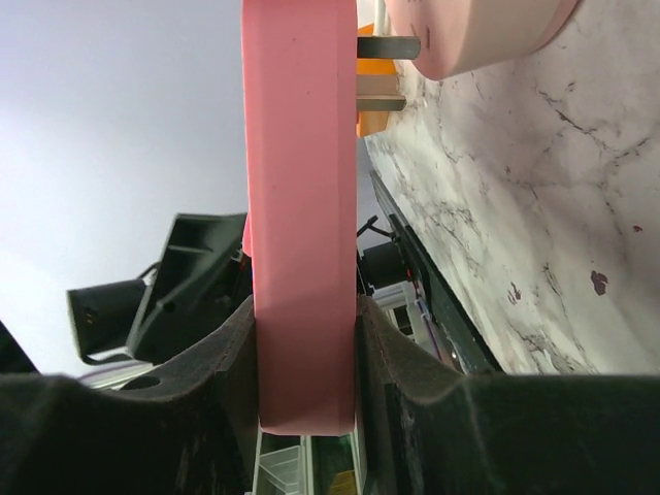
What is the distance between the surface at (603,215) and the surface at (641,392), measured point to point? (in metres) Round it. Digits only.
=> 0.10
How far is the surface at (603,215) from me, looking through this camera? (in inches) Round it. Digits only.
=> 4
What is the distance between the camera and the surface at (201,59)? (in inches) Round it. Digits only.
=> 28
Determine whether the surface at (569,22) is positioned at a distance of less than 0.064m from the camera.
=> nope
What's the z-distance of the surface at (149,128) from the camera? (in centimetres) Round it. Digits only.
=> 76
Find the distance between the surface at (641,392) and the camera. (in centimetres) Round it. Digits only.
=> 3
